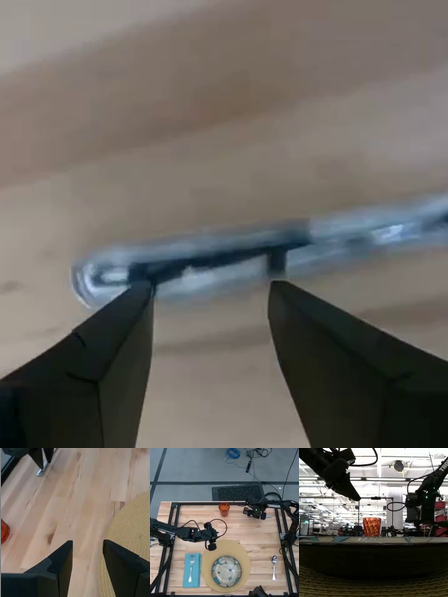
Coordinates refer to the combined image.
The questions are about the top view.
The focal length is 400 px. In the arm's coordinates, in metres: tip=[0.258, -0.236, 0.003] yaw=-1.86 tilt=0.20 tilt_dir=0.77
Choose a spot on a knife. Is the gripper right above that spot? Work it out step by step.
Knife: at (295, 249)
Where the gripper would land: (214, 287)
Offset right in the image ≈ 0.022 m
Offset up in the image ≈ 0.012 m
Image right, in the arm's axes = (cos(yaw), sin(yaw)) = (cos(-1.86), sin(-1.86)) = (-0.285, -0.958)
Image up, in the arm's axes = (-sin(yaw), cos(yaw)) = (0.958, -0.285)
Move = offset right × image right + offset up × image up = 0.022 × (-0.285, -0.958) + 0.012 × (0.958, -0.285) = (0.005, -0.024) m
Goal = tip + move = (0.258, -0.236) + (0.005, -0.024) = (0.263, -0.260) m
Distance to move = √(0.005² + (-0.024)²) = 0.025 m
Lined up (within 0.02 m)? 0.025 ≥ 0.02, so no
